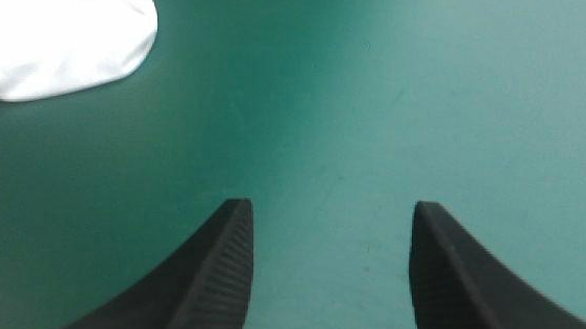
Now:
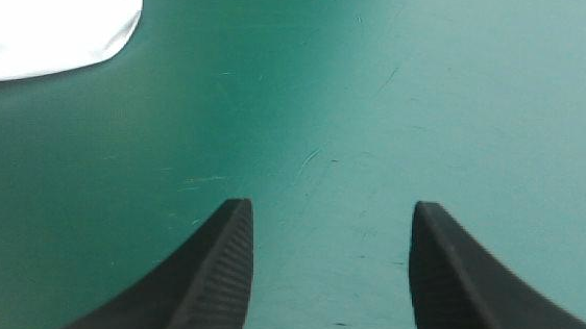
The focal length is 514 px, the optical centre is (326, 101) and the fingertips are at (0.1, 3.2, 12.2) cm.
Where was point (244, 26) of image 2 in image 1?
[256, 46]
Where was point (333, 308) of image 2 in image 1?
[337, 317]
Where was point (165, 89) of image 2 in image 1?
[179, 104]
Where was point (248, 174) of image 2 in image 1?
[257, 188]
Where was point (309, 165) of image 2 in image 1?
[317, 181]
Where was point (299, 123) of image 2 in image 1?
[308, 141]
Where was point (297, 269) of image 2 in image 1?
[303, 279]
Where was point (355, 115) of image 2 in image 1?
[362, 134]
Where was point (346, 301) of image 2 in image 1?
[350, 310]
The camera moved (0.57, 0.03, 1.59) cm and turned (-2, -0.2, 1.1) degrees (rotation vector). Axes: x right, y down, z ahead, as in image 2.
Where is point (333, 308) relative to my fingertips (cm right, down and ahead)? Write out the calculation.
Match in image 1: (337, 317)
Lens distortion: small
Without the rotation = (337, 317) rotated by (2, 0.2, -1.1) degrees = (343, 296)
Shift in y = 296 - 308 = -12 px
Pixels from centre = 296 - 101 = 195 px
Depth = (focal length * move down - pixels from centre * move ahead) / shift = (514 * 0.03 - 195 * 1.59) / (-12) = (15.42 - 310.05) / (-12) = -294.63 / (-12) = 24.6 cm
Right of the camera = (x - centre x) * depth / focal length = (333 - 326) * 24.6 / 514 = 0.3 cm
Down from the camera = (y - centre y) * depth / focal length = (308 - 101) * 24.6 / 514 = 9.9 cm
From the fingertips = (right, down, depth) - fingertips = (0.3, 9.9, 24.6) - (0.1, 3.2, 12.2) = (0.2, 6.7, 12.4) cm
Between the fingers? no
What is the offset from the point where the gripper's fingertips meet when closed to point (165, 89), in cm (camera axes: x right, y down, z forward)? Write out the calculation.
Match in image 1: (179, 104)
Lens distortion: small
Without the rotation = (179, 104) rotated by (2, 0.2, -1.1) degrees = (181, 89)
Shift in x = 181 - 165 = 16 px
Pixels from centre = 181 - 326 = -145 px
Depth = (focal length * move right - pixels from centre * move ahead) / shift = (514 * 0.57 - (-145) * 1.59) / 16 = (292.98 - (-230.55)) / 16 = 523.53 / 16 = 32.7 cm
Right of the camera = (x - centre x) * depth / focal length = (165 - 326) * 32.7 / 514 = -10.2 cm
Down from the camera = (y - centre y) * depth / focal length = (89 - 101) * 32.7 / 514 = -0.8 cm
From the fingertips = (right, down, depth) - fingertips = (-10.2, -0.8, 32.7) - (0.1, 3.2, 12.2) = (-10.3, -4.0, 20.5) cm
Between the fingers? no
